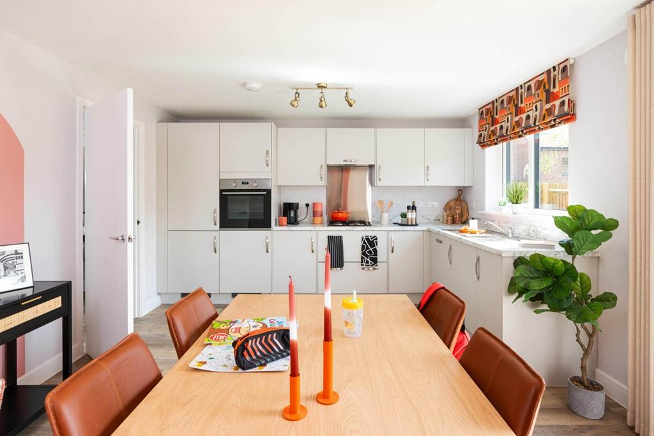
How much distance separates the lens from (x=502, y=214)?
386 centimetres

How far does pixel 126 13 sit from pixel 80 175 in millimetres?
1426

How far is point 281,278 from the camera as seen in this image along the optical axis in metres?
4.49

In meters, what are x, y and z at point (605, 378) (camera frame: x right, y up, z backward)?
(1.84, -1.06, -2.48)

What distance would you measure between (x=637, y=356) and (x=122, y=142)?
3.47 m

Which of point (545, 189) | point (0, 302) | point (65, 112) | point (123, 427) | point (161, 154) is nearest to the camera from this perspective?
point (123, 427)

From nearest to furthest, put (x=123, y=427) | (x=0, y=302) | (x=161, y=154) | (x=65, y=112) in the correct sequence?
(x=123, y=427) < (x=0, y=302) < (x=65, y=112) < (x=161, y=154)

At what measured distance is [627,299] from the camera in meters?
2.30

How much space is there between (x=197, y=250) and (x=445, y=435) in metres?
4.04

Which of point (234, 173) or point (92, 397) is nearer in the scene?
point (92, 397)

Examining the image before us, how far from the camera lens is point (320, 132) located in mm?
4691

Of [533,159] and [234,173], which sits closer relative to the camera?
[533,159]

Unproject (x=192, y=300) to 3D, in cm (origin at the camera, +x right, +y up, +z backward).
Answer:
(-61, -37, -171)

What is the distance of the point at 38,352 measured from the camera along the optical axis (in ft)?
8.62

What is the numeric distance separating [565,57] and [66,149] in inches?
150

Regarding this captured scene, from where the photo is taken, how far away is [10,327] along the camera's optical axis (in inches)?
74.9

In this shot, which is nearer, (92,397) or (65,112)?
(92,397)

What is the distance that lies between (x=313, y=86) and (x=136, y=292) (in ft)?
9.34

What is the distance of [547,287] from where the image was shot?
7.57 feet

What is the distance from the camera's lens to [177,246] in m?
4.47

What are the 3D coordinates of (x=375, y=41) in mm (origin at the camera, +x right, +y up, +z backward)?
(323, 1180, -2523)

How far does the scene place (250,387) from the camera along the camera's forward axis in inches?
42.4

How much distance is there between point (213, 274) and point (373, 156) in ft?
7.96
